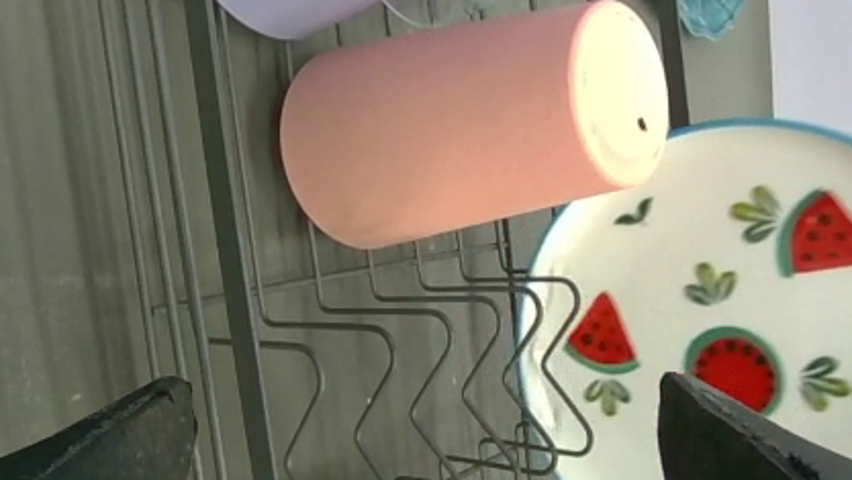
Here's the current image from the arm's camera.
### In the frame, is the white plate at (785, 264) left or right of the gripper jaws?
right

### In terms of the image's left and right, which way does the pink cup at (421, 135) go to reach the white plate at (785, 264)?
right

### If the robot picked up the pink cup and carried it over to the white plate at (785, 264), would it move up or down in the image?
down

